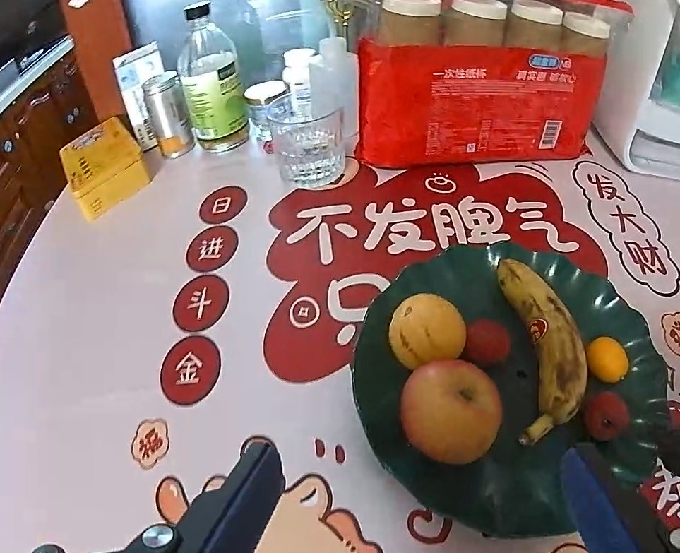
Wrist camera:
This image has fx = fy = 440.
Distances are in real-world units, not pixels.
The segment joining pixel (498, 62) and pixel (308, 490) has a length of 410 millimetres.
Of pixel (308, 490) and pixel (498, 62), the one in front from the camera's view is pixel (308, 490).
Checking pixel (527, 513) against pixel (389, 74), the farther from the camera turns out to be pixel (389, 74).
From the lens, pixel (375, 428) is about 260 millimetres away.
